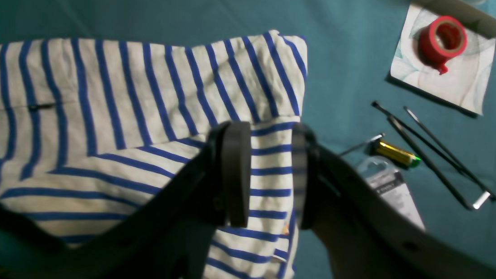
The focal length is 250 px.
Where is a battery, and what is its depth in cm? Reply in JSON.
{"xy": [385, 148], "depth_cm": 25.3}
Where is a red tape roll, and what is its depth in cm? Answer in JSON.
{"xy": [443, 34], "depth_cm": 28.1}
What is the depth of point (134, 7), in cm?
23.1
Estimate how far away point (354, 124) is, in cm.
26.1
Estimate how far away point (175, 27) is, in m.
0.235
